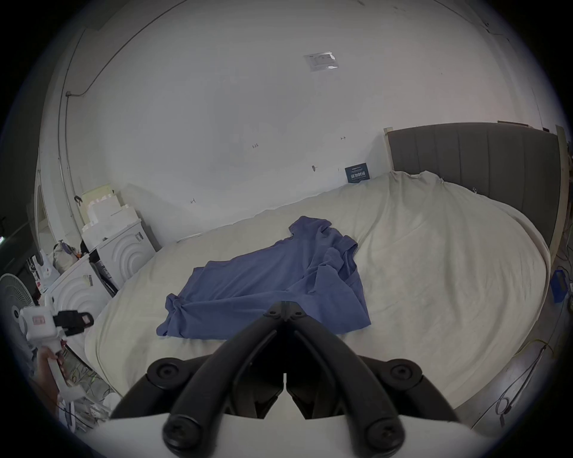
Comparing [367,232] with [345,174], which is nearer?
[367,232]

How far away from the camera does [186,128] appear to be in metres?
1.01

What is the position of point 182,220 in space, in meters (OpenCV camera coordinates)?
(-0.915, -0.080, 1.303)

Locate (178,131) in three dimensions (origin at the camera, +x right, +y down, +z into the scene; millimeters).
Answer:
(-850, -773, 1009)

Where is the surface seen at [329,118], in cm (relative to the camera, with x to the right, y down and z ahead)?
(30.0, -78.1, 100.3)

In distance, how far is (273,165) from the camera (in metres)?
1.14

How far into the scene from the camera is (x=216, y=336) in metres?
0.32

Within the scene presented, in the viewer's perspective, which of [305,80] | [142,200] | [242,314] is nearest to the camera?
[242,314]

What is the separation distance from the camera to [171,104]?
0.91 metres

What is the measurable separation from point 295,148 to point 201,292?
1.04 metres

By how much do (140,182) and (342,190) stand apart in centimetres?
174.0

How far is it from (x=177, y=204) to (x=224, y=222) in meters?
0.47

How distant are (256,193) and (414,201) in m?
1.00

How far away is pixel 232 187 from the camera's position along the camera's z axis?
1.20 m

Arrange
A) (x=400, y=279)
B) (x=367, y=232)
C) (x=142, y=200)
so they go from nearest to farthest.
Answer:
(x=400, y=279) < (x=367, y=232) < (x=142, y=200)

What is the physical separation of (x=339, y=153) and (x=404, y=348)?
1.19 m

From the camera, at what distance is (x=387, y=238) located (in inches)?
16.82

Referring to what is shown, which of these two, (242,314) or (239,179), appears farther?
(239,179)

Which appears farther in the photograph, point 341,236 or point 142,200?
point 142,200

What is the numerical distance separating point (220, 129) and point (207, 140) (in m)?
0.13

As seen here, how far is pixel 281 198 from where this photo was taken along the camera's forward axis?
1231mm

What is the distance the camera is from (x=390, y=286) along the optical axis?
0.30 metres

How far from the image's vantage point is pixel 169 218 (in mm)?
1299
